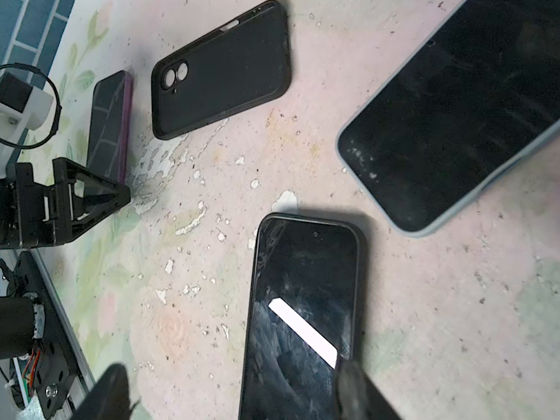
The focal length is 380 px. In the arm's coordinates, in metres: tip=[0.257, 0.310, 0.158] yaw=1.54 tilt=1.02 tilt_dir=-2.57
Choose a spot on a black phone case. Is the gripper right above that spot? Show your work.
Black phone case: pixel (236, 61)
Where the gripper would land: (410, 334)
Error right in the image ≈ -0.103 m
Error up in the image ≈ 0.189 m
Image right, in the arm's axes = (cos(yaw), sin(yaw)) = (cos(1.54), sin(1.54)) = (0.031, 1.000)
Image up, in the arm's axes = (-sin(yaw), cos(yaw)) = (-1.000, 0.031)
Move = error right × image right + error up × image up = -0.103 × (0.031, 1.000) + 0.189 × (-1.000, 0.031) = (-0.192, -0.097) m
Target = tip + move = (0.257, 0.310) + (-0.192, -0.097) = (0.065, 0.213) m
Length of the move = √((-0.192)² + (-0.097)²) = 0.215 m
Lined up (within 0.02 m)? 0.215 ≥ 0.02, so no
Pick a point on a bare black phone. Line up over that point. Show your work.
Bare black phone: pixel (308, 253)
Where the gripper would land: (410, 334)
Error right in the image ≈ -0.050 m
Error up in the image ≈ 0.041 m
Image right, in the arm's axes = (cos(yaw), sin(yaw)) = (cos(1.54), sin(1.54)) = (0.031, 1.000)
Image up, in the arm's axes = (-sin(yaw), cos(yaw)) = (-1.000, 0.031)
Move = error right × image right + error up × image up = -0.050 × (0.031, 1.000) + 0.041 × (-1.000, 0.031) = (-0.043, -0.049) m
Target = tip + move = (0.257, 0.310) + (-0.043, -0.049) = (0.214, 0.261) m
Length of the move = √((-0.043)² + (-0.049)²) = 0.065 m
Lined up before the move (within 0.02 m)? 0.065 ≥ 0.02, so no
